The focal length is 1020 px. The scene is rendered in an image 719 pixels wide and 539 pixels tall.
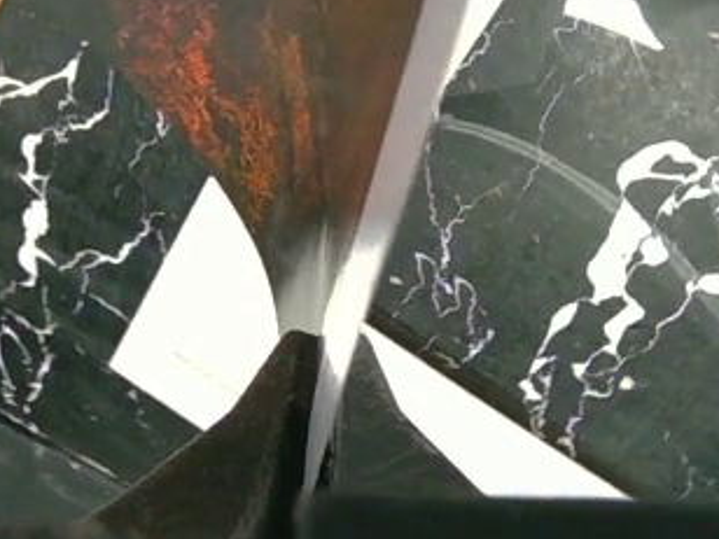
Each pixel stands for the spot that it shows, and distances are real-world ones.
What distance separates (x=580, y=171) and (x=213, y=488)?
19.4 centimetres

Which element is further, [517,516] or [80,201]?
[80,201]

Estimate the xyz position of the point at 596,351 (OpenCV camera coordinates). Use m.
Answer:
(0.067, 0.023, 0.287)

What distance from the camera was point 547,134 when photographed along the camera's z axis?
0.852ft

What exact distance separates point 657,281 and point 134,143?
156 mm

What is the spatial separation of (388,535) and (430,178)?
0.24 metres

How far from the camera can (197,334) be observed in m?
0.32

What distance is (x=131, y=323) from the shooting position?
33.6 cm

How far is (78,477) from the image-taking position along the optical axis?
386 millimetres

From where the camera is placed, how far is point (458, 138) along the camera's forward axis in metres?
0.27

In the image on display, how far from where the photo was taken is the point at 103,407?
362 mm

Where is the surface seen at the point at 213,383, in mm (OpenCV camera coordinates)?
(-47, 37, 330)

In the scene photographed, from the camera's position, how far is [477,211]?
27.7 cm

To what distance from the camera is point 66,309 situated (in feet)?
1.13

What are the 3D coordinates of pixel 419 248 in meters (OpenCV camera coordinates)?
(0.017, -0.006, 0.288)

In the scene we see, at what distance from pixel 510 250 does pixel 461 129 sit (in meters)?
0.04

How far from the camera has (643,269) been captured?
27.0cm

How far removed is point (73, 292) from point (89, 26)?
0.10 meters

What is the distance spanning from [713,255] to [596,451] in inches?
2.94
